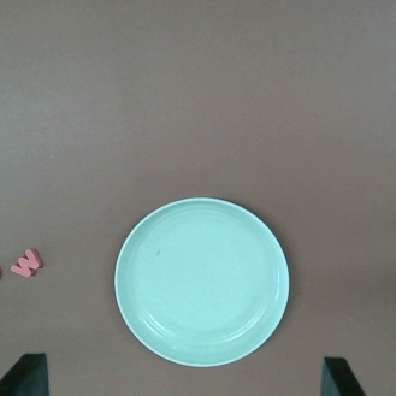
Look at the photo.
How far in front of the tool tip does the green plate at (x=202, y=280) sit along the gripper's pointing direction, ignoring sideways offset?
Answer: Still 0.379 meters.
